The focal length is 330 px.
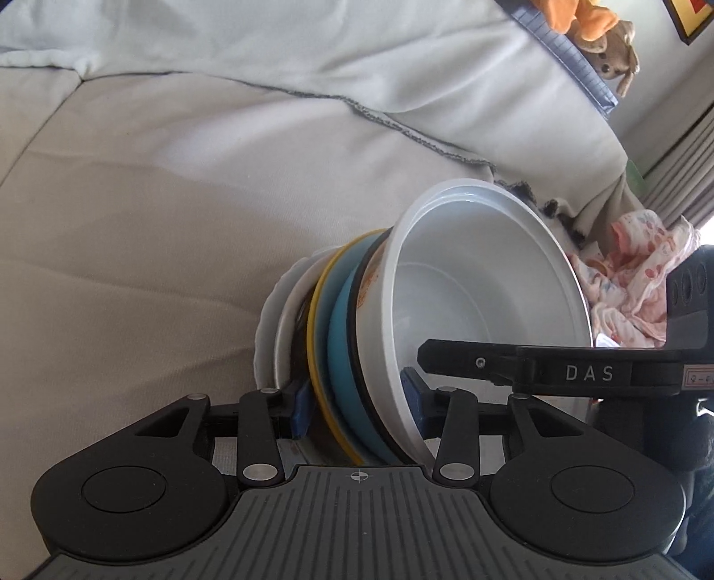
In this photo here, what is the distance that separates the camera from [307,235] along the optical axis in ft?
0.879

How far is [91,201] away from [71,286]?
75 millimetres

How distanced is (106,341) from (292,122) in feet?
0.966

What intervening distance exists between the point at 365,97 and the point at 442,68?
130 mm

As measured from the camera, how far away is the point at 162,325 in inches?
7.05

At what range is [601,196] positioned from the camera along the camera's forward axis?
25.35 inches

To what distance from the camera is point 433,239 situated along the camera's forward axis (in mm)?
155

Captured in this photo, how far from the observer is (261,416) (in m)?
0.083

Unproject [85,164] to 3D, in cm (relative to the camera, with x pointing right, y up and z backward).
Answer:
(-23.6, 11.2, -20.0)

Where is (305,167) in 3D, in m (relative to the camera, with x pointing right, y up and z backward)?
(-0.051, 0.125, -0.309)

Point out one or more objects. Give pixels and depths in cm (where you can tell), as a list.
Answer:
- grey sofa cover (133, 222): 19.7 cm
- plates (338, 330)

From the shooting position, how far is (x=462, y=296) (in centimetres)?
18.1

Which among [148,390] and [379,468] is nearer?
[379,468]

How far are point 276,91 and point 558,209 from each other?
0.635m

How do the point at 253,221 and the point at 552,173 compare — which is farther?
the point at 552,173

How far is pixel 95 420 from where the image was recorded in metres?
0.137

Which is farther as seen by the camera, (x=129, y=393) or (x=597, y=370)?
(x=129, y=393)

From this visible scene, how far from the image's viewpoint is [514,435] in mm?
76
